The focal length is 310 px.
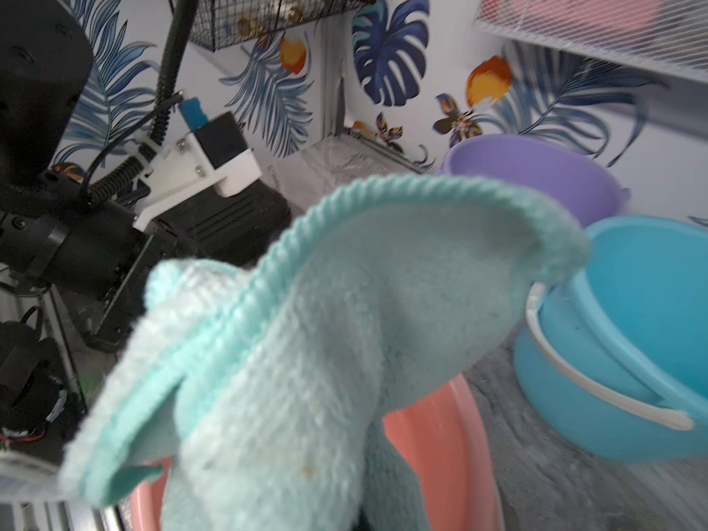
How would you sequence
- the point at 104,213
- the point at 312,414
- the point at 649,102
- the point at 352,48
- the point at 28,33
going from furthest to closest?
the point at 352,48, the point at 649,102, the point at 104,213, the point at 28,33, the point at 312,414

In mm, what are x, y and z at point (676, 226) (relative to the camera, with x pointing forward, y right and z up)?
(372, 319, 37)

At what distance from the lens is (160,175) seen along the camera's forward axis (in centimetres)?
17.0

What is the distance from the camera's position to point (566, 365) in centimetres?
33.0

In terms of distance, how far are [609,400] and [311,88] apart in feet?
2.609

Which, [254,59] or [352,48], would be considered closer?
[254,59]

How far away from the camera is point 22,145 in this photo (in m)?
0.113

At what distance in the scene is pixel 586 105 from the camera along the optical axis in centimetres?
52.9

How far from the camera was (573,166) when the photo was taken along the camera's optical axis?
0.488 metres

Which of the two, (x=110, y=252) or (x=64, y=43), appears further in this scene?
(x=110, y=252)

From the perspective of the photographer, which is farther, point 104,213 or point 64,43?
point 104,213

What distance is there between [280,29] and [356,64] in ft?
0.836

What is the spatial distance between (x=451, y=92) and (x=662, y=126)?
1.030 ft

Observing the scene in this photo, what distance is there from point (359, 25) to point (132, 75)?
0.509 metres

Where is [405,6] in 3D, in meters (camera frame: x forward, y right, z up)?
(0.636, 0.096, 0.473)

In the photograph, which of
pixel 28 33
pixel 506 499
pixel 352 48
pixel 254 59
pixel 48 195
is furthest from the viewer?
pixel 352 48

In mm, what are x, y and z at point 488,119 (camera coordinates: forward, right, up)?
(638, 246, 257)

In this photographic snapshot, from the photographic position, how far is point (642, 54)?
372 mm

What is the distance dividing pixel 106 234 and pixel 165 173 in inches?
1.82

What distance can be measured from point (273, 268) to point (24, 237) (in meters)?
0.171

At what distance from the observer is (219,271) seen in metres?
0.060

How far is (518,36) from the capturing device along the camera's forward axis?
426 millimetres

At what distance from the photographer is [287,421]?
49mm
